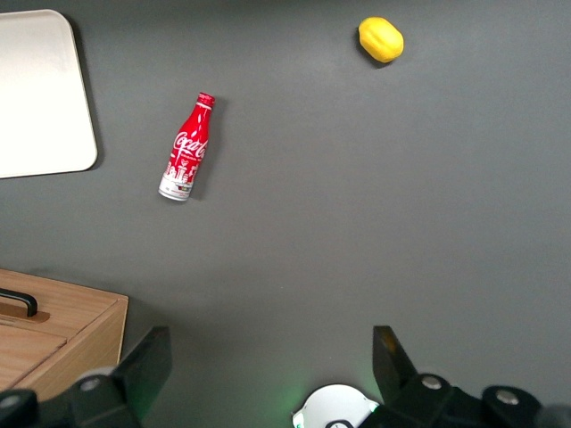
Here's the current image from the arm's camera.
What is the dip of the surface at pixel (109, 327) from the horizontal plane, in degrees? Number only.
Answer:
88
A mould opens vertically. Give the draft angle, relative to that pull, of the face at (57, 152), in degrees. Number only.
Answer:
89
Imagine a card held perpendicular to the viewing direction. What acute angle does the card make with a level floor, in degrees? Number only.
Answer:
12
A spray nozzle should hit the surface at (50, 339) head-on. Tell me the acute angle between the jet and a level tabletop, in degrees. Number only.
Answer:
2
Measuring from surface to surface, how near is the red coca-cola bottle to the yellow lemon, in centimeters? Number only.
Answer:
25.5
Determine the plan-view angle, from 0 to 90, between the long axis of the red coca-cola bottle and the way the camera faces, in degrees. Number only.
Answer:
23
